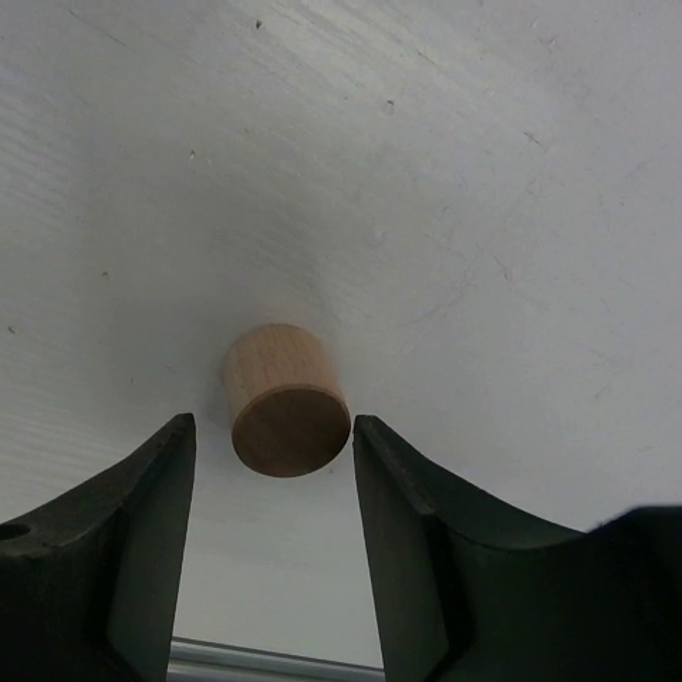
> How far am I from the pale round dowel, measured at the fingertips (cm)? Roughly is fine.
About 2 centimeters.
